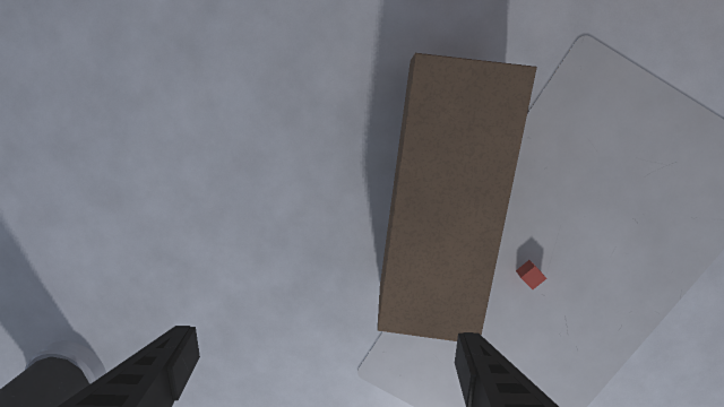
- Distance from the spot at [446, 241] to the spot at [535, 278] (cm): 14.2
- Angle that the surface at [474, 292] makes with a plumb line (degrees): 90
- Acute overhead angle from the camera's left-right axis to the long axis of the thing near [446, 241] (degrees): 84
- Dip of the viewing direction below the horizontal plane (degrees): 75
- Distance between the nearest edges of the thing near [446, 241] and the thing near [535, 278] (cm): 4.9
